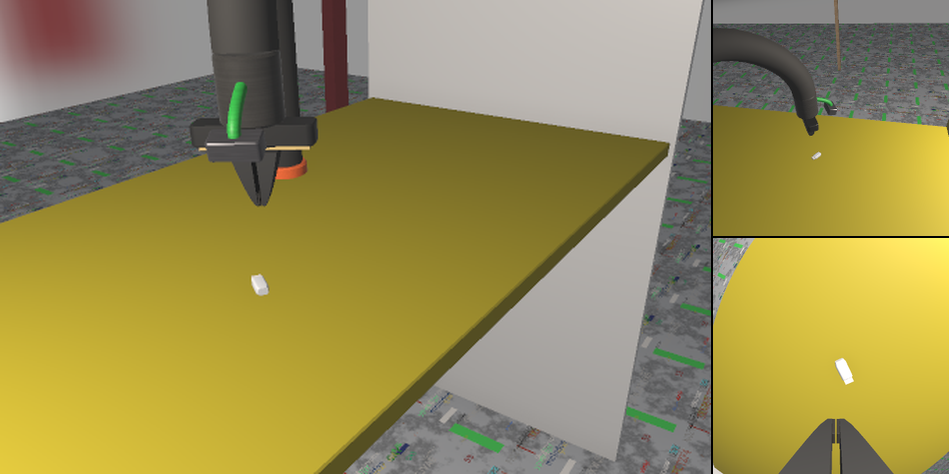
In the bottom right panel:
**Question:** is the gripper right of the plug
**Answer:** nope

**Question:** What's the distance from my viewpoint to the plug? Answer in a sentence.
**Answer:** The estimated depth of the plug from the camera is 20 cm.

